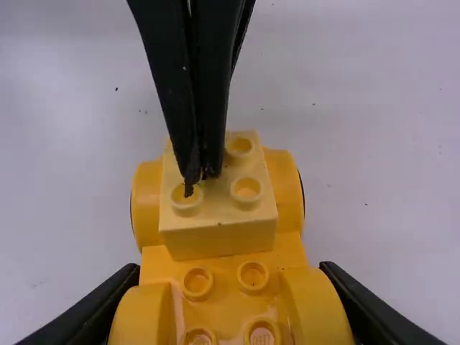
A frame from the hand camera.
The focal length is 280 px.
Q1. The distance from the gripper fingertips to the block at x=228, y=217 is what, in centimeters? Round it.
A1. 3 cm from the fingertips.

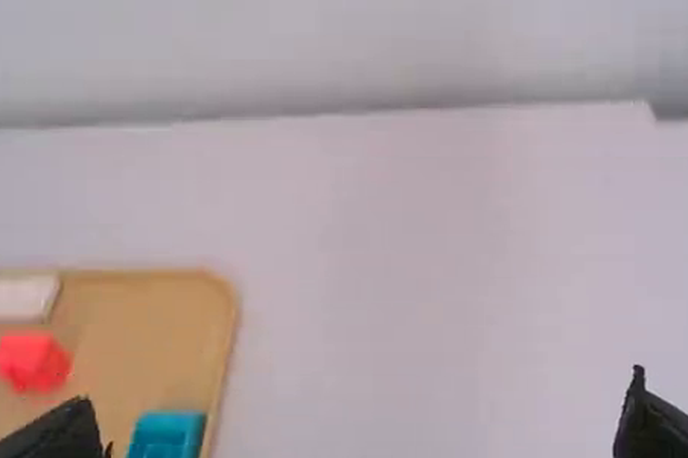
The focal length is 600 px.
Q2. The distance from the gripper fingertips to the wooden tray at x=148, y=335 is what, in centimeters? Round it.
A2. 32 cm from the fingertips.

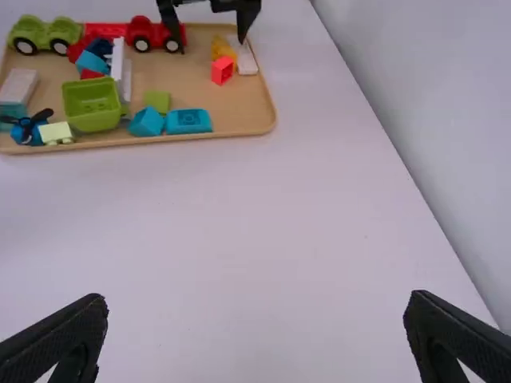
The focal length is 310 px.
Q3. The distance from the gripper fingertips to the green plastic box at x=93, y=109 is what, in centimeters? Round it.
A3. 41 cm from the fingertips.

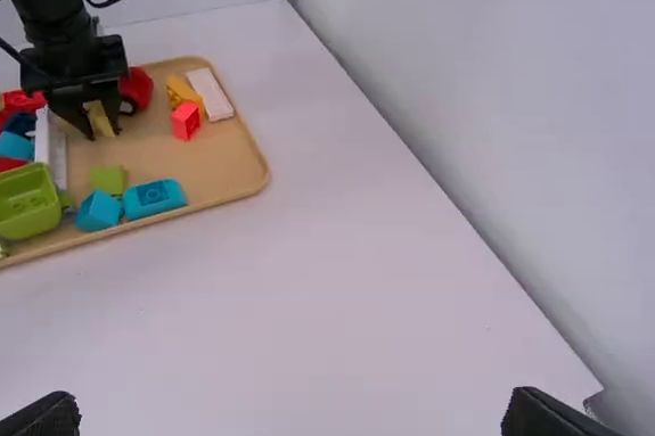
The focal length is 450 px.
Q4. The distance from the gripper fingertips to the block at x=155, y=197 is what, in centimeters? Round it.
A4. 40 cm from the fingertips.

